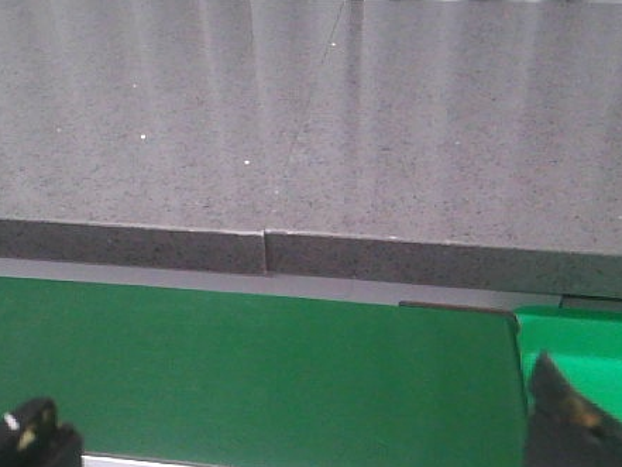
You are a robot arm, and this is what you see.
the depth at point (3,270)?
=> 564 millimeters
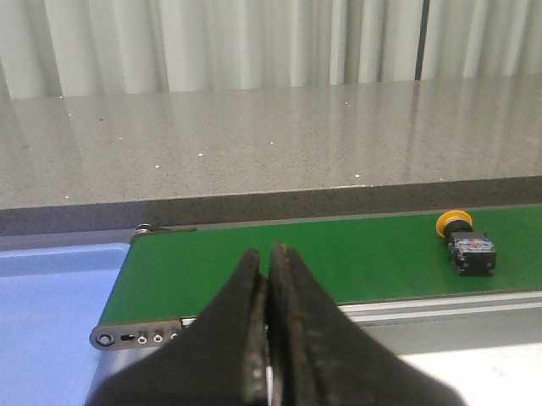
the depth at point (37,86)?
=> 1098 millimeters
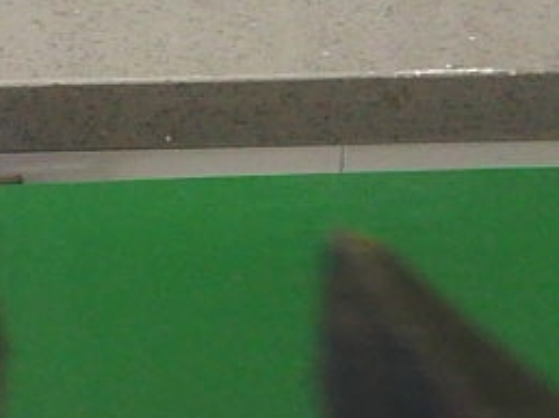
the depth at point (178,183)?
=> 476 millimeters
